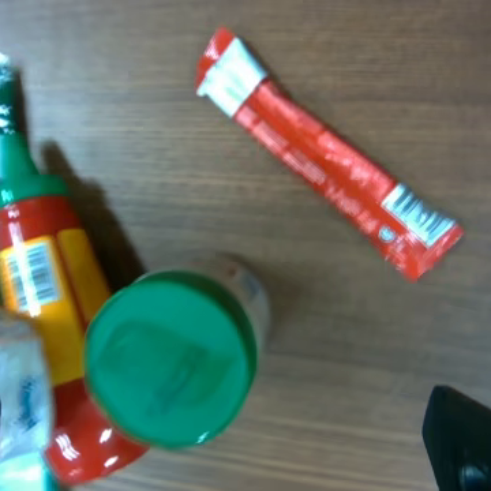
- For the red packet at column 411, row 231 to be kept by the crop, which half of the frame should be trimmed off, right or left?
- left
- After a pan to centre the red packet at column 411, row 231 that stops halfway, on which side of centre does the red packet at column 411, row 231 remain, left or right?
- right
